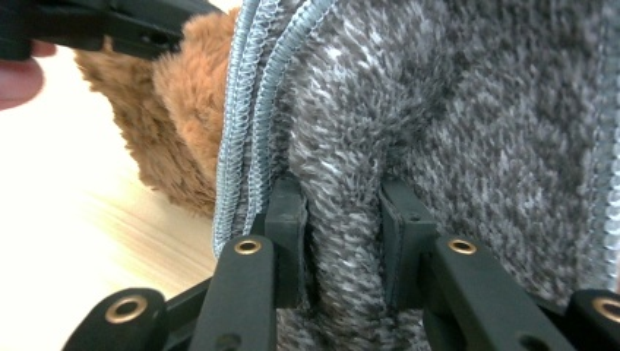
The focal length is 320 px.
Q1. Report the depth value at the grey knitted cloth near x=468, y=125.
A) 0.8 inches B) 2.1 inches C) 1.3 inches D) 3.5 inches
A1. D

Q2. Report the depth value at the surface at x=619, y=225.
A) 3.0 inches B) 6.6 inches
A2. A

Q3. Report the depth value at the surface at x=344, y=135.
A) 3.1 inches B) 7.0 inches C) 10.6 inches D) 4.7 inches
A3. A

